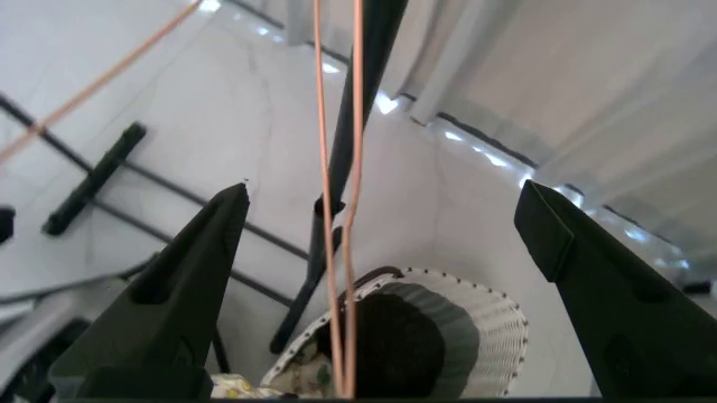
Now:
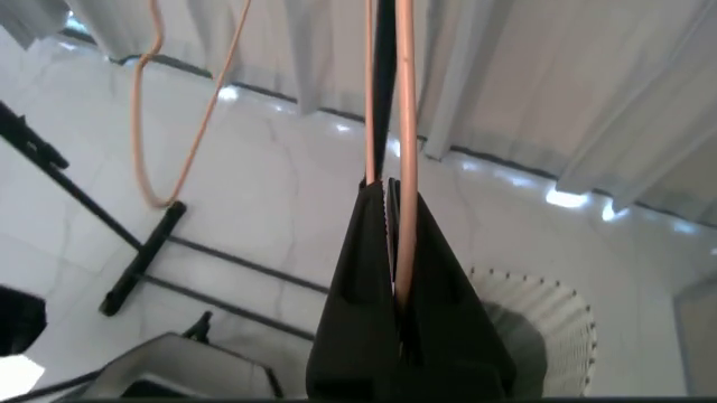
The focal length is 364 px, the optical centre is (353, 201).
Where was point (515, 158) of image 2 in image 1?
[501, 138]
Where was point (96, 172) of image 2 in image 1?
[44, 72]
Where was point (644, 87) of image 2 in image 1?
[648, 100]
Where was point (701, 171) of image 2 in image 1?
[673, 190]
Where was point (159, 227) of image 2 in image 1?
[113, 151]
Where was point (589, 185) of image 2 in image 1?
[565, 179]
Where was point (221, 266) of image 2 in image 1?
[177, 202]
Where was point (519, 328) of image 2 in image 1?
[460, 320]
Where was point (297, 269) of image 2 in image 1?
[257, 217]
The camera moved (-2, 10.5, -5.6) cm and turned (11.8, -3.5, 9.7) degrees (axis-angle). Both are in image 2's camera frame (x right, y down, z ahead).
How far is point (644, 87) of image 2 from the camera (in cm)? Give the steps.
In image 1: (648, 100)
Lens distortion: too large to triangulate
Depth by eye ≈ 94.6 cm
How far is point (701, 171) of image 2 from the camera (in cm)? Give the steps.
In image 1: (673, 190)
Lens distortion: too large to triangulate
Depth by eye ≈ 111.3 cm
